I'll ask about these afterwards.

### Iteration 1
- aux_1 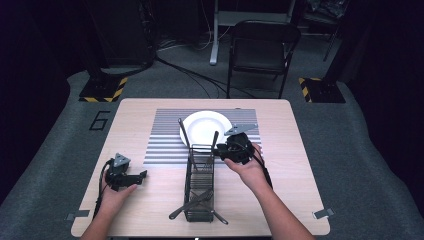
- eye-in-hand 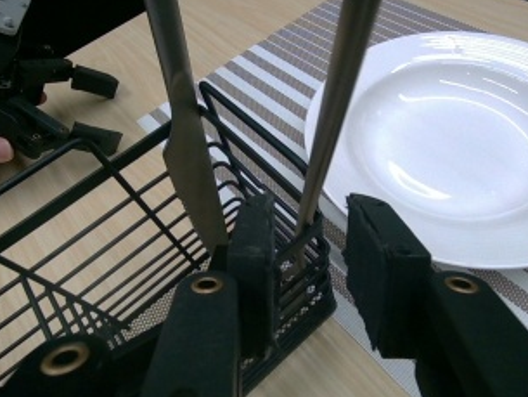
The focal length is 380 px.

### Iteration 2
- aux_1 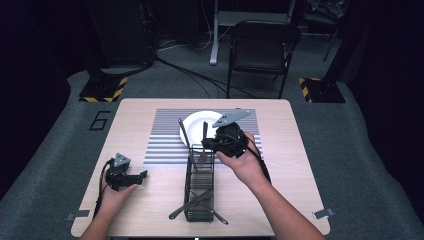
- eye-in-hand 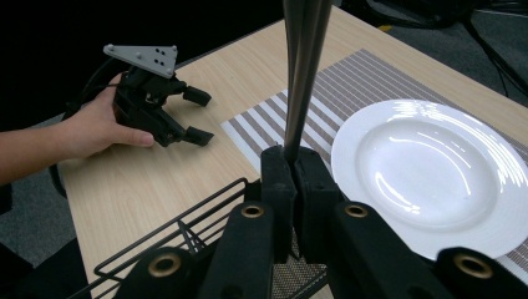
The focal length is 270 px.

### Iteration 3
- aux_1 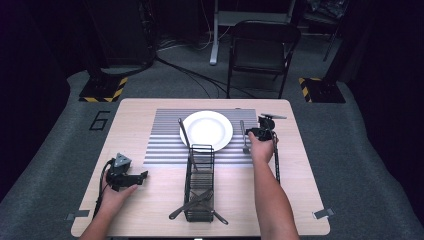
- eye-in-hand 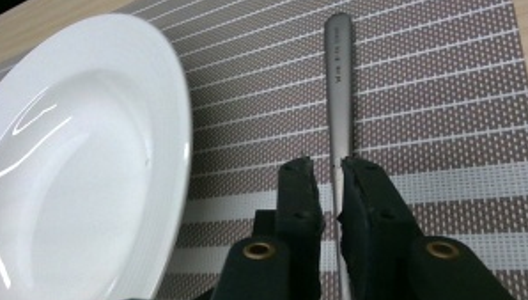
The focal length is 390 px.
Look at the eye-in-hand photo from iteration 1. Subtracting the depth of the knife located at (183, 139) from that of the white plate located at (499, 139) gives 11 cm.
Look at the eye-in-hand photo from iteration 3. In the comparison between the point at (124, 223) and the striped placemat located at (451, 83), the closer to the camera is the striped placemat located at (451, 83).
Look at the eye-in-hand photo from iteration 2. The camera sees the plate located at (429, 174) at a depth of 33 cm.
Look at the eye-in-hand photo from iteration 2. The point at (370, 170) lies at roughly 34 cm from the camera.
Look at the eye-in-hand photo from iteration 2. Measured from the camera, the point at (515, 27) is 148 cm away.
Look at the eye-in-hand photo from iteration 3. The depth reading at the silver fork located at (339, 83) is 16 cm.
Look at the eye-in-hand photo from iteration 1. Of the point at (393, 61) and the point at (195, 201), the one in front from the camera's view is the point at (195, 201).
